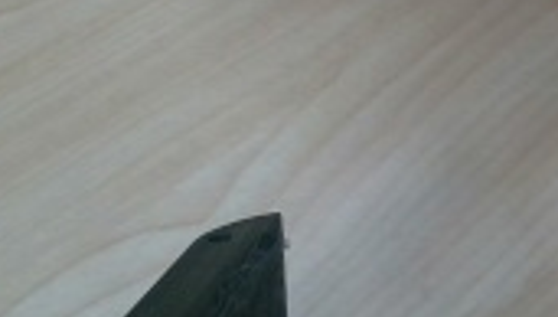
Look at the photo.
- What's the camera depth reading for pixel <279, 178>? Round it.
- approx. 21 cm
- Is pixel <135, 161> nearer to the point the photo was taken from than pixel <445, 204>?
- nope
- Distance of pixel <292, 210> from the lens? Round it.
- approx. 21 cm
- Estimate the camera's range to pixel <63, 315>. Round it.
- approx. 21 cm
- Along the viewing direction, how far away is pixel <148, 246>? Round it.
- approx. 21 cm
- What's the range from the camera to pixel <471, 17>? Round it.
- approx. 22 cm
